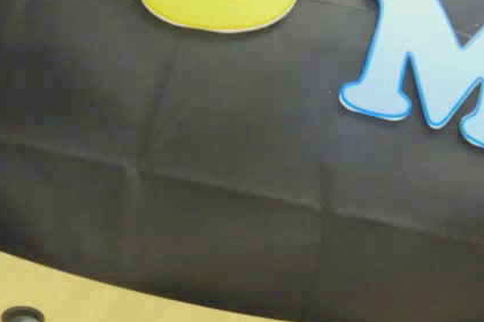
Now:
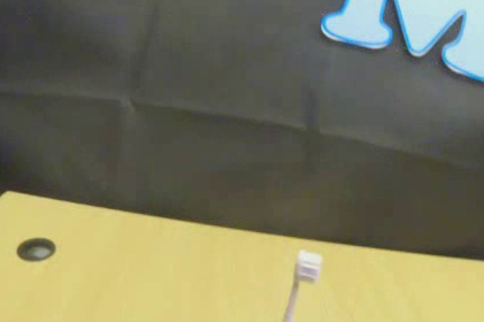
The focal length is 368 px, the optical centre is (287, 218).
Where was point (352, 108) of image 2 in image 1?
[369, 185]
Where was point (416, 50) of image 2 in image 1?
[435, 121]
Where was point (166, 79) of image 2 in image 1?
[174, 146]
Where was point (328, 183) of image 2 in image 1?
[341, 264]
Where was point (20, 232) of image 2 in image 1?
[7, 297]
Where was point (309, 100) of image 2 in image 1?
[325, 176]
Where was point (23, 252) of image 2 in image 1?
[9, 319]
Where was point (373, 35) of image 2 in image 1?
[391, 105]
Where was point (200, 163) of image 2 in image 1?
[206, 239]
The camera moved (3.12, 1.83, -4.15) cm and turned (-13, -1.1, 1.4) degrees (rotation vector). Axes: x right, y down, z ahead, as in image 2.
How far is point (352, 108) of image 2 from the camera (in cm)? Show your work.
Match in image 1: (369, 185)
Lens distortion: too large to triangulate
Depth by eye ≈ 61.2 cm
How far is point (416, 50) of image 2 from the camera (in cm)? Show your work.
Match in image 1: (435, 121)
Lens distortion: too large to triangulate
Depth by eye ≈ 56.4 cm
